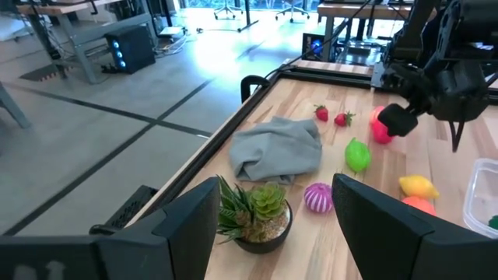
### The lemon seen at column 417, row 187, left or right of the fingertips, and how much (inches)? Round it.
Right: 11 in.

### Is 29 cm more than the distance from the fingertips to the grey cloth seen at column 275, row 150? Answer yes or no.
No.

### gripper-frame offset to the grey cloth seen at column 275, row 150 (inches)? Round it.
Right: 1 in, down: 5 in, forward: 15 in.

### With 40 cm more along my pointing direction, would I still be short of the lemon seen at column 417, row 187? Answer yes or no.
No.

